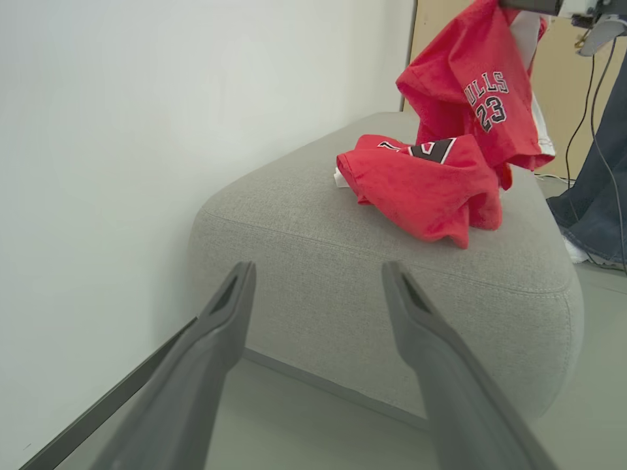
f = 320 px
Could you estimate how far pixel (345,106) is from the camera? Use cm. 105.3
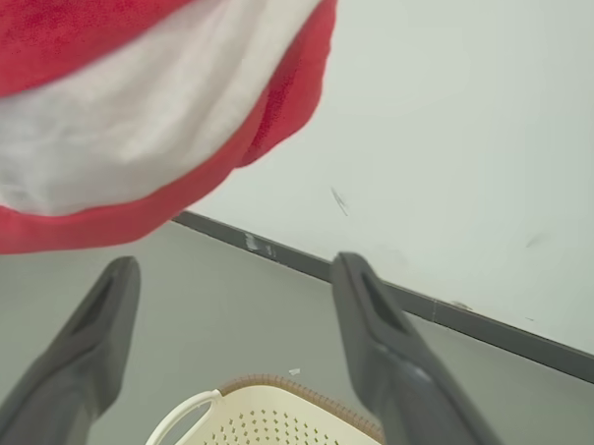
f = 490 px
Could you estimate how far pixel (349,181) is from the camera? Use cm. 72.4
